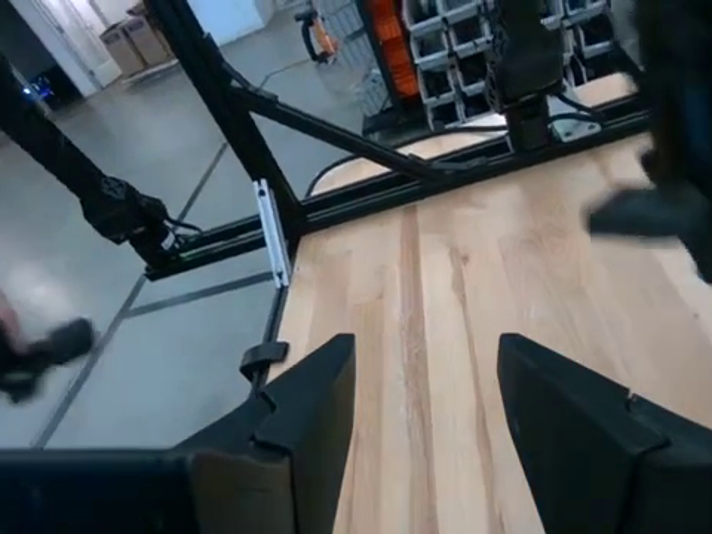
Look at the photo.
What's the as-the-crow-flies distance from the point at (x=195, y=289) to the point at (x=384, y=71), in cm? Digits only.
148.9
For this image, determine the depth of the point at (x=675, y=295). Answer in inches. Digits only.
16.0
